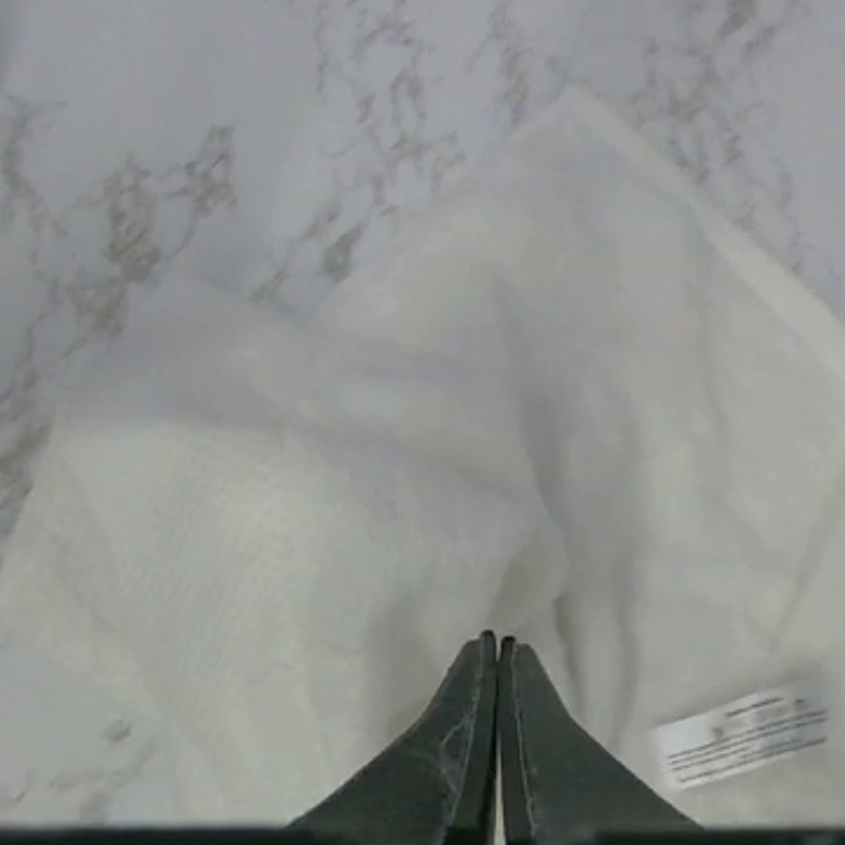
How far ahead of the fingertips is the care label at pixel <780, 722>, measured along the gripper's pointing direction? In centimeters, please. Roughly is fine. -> 10 cm
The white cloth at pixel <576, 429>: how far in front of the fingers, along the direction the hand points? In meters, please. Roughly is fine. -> 0.21 m
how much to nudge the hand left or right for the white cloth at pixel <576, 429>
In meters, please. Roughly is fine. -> 0.03 m to the right
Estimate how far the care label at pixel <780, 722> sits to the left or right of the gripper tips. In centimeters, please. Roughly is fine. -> 11 cm to the right
